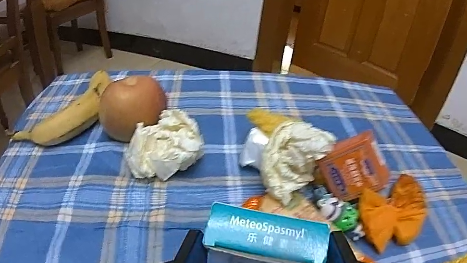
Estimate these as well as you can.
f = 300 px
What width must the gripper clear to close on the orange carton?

Around 53 mm

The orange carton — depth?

Around 236 mm

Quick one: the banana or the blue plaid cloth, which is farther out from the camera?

The banana

